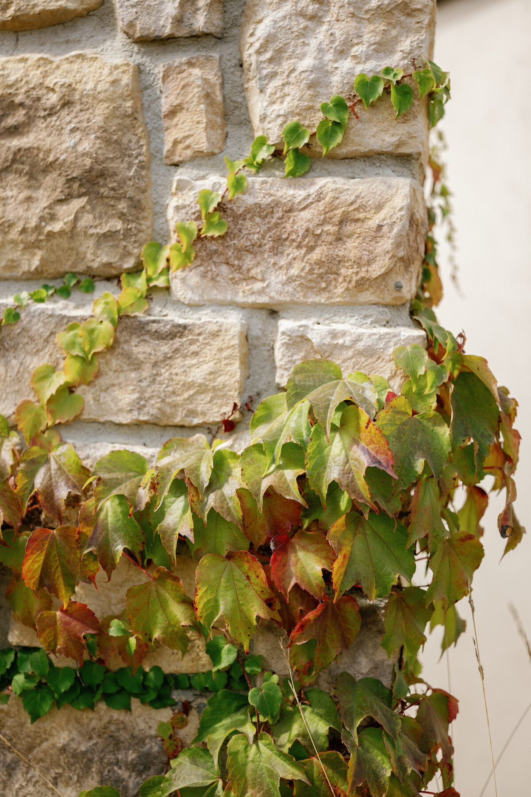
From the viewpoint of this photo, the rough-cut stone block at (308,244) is 90.5 centimetres away.
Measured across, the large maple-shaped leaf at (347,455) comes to 11.9 centimetres.
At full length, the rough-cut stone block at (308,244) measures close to 37.8 centimetres.
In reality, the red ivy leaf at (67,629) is 8.9 centimetres wide.
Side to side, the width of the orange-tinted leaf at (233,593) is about 11.8 centimetres.
